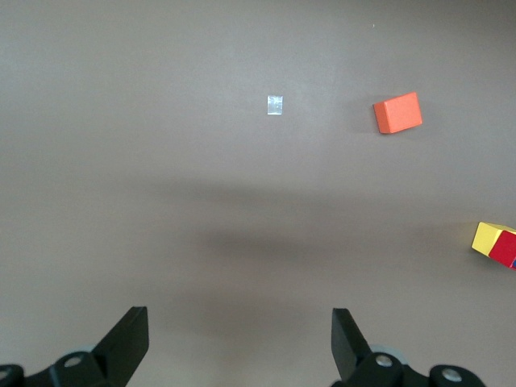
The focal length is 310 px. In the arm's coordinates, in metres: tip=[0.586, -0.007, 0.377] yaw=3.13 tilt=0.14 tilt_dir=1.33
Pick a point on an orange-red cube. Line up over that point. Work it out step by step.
Orange-red cube: pixel (398, 113)
Spot straight below the gripper: (261, 183)
Gap right in the picture ≈ 0.211 m
Gap up in the picture ≈ 0.111 m
Picture right, in the arm's axes = (cos(yaw), sin(yaw)) = (cos(3.13), sin(3.13)) = (-1.000, 0.012)
Picture up, in the arm's axes = (-sin(yaw), cos(yaw)) = (-0.012, -1.000)
Move = gap right × picture right + gap up × picture up = 0.211 × (-1.000, 0.012) + 0.111 × (-0.012, -1.000) = (-0.212, -0.108) m
Target = tip + move = (0.586, -0.007) + (-0.212, -0.108) = (0.374, -0.115) m
Length of the move = √((-0.212)² + (-0.108)²) = 0.238 m
Lined up to begin with (within 0.02 m)? 0.238 ≥ 0.02, so no
